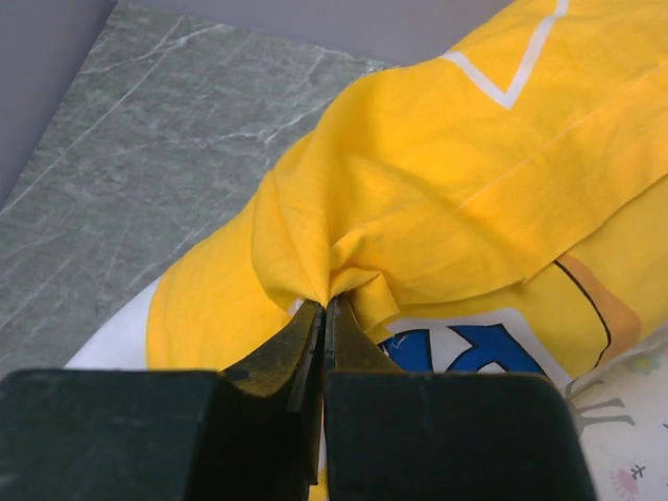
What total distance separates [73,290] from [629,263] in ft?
1.903

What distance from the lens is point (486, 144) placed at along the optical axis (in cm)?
15.9

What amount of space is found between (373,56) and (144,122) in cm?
32.9

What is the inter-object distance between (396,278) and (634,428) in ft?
1.063

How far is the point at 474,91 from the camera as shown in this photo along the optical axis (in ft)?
0.548

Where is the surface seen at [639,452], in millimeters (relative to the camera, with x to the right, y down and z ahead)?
(243, 167, 332)

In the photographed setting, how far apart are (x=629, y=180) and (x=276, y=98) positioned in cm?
47.6

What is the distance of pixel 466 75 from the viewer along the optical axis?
169 mm

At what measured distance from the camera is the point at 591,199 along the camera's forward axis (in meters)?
0.161

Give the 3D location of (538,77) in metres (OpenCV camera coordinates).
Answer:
(0.079, -0.069, 0.165)

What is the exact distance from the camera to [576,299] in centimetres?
15.9

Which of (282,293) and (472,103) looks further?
(472,103)

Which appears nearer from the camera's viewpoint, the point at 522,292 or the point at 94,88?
the point at 522,292

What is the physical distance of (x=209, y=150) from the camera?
545mm

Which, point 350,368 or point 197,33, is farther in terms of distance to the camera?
point 197,33

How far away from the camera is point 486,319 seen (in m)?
0.159

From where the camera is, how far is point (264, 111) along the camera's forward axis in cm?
55.1
